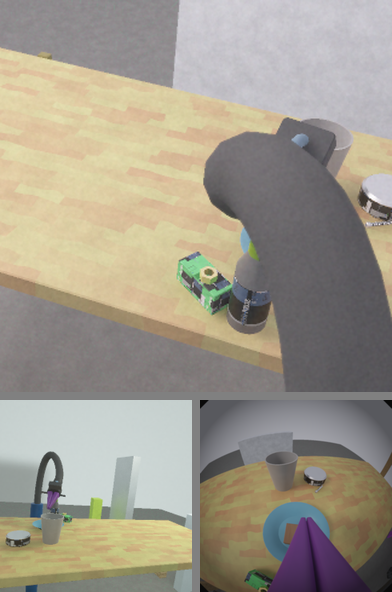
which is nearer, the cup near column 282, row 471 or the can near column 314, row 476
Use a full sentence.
Of the cup near column 282, row 471 and the can near column 314, row 476, the camera is closer to the cup.
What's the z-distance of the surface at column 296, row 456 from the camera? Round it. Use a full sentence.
Measured from the camera, the surface at column 296, row 456 is 20 cm away.
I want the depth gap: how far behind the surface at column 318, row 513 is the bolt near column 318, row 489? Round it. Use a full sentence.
Along the optical axis, the bolt near column 318, row 489 is offset behind the surface at column 318, row 513 by 7 cm.
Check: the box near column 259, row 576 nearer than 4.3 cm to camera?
No.
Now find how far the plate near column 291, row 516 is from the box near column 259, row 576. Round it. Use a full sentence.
From the box near column 259, row 576 to the plate near column 291, row 516 it is 17 cm.
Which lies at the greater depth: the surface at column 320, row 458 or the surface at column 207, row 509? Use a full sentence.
From the camera's viewpoint, the farther of the surface at column 320, row 458 and the surface at column 207, row 509 is the surface at column 320, row 458.
